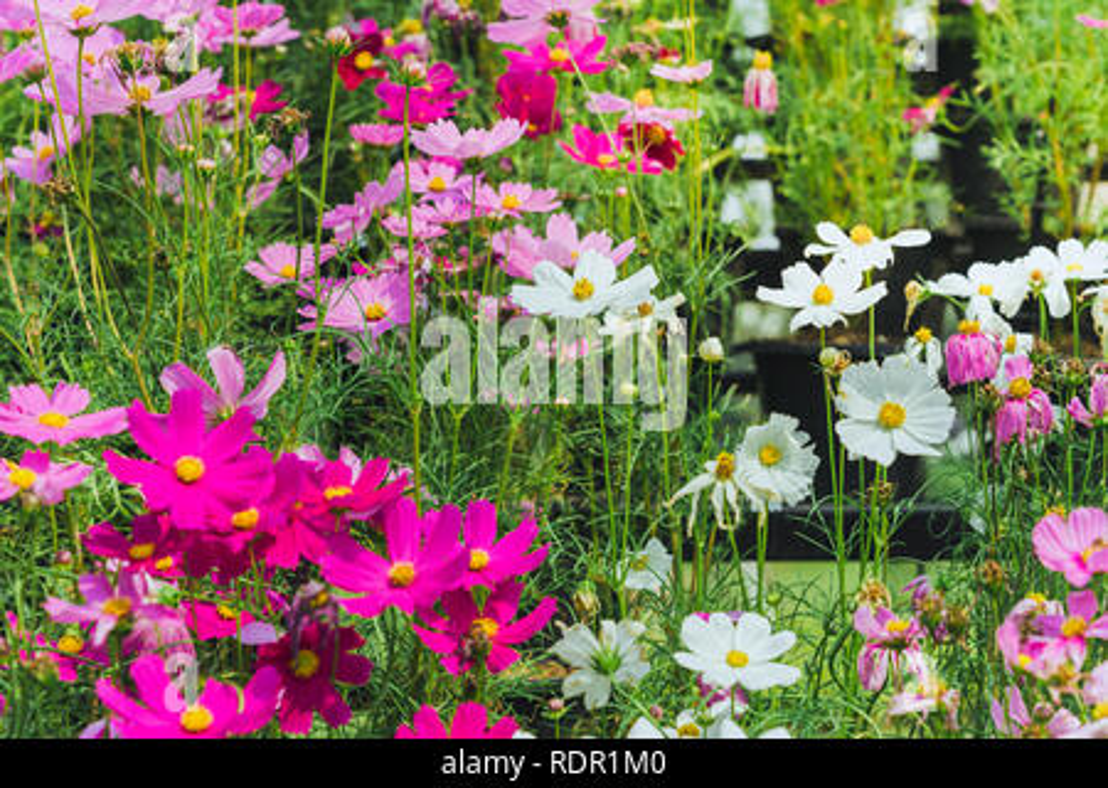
Question: For this image, determine the depth of the magenta cosmos flower seen at 183,712. Use a full sentence.
Answer: In this image, the depth of the magenta cosmos flower seen at 183,712 is roughly 949 millimetres.

Question: How much distance separates the camera from the white cosmos flower seen at 584,289? Use a full sentence.
Answer: Along the camera's viewing axis, the white cosmos flower seen at 584,289 is 1089 millimetres out.

Question: what depth is the pale pink cosmos flower seen at 227,385 at
Use a full sentence.
Answer: In this image, the depth of the pale pink cosmos flower seen at 227,385 is roughly 1080 millimetres.

Question: Is pixel 584,651 nearer than 2000 millimetres to the camera or not? Reply YES or NO.
Answer: YES.

